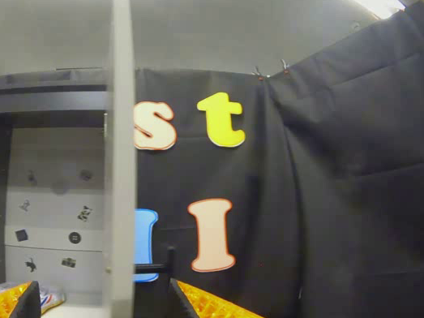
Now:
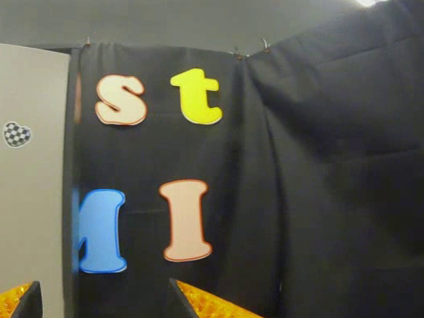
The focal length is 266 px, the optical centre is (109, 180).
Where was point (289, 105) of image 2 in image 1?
[307, 126]
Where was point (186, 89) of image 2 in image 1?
[211, 113]
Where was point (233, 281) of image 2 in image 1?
[256, 289]
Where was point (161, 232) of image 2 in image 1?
[190, 246]
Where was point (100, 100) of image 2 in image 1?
[135, 126]
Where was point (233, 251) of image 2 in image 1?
[256, 262]
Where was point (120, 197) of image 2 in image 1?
[153, 216]
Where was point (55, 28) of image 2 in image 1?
[80, 48]
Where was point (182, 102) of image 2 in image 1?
[208, 126]
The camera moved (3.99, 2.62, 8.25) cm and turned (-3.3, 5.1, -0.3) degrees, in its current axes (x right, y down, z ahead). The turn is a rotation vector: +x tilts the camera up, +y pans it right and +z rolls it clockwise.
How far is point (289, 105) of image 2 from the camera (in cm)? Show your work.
In image 1: (307, 126)
Lens distortion: too large to triangulate
Depth: about 74.8 cm
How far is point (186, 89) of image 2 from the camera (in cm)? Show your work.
In image 1: (211, 113)
Lens distortion: too large to triangulate
Depth: about 91.6 cm
